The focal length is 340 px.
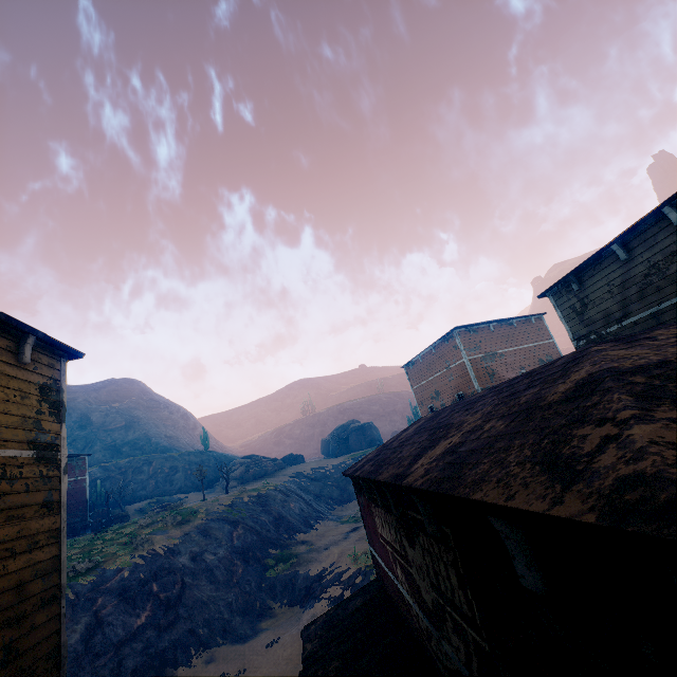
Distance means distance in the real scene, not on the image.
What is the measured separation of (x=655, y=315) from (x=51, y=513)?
46.8 ft

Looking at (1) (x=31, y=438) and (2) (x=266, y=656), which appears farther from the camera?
(2) (x=266, y=656)

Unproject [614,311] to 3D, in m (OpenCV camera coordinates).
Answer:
(8.22, -0.80, 10.09)

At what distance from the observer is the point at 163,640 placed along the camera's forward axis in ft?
56.6

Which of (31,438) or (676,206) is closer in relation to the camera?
(31,438)

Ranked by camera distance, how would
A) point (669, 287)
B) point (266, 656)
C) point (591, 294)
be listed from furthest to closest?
1. point (266, 656)
2. point (591, 294)
3. point (669, 287)

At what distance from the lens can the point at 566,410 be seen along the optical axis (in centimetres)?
241

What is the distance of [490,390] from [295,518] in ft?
97.7

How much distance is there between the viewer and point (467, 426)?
13.7 ft

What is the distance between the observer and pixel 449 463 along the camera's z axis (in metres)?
3.24

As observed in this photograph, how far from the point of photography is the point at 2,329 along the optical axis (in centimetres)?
564

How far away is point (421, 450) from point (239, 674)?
17.6 metres

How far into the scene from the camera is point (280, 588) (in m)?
21.8

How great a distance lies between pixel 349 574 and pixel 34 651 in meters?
17.5

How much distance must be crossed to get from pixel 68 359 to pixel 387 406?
250 ft

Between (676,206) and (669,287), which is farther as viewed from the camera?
(669,287)

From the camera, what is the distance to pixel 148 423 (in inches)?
2581

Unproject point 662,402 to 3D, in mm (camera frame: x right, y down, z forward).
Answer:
(1740, 343, 1816)

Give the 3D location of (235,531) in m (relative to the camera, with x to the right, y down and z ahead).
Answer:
(-7.86, 14.70, 25.78)

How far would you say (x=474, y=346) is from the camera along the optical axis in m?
22.8

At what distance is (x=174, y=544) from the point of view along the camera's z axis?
22656 millimetres

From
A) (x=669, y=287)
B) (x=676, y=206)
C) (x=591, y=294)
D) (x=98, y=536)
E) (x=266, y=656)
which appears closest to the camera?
(x=676, y=206)

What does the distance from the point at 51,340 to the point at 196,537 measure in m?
22.8
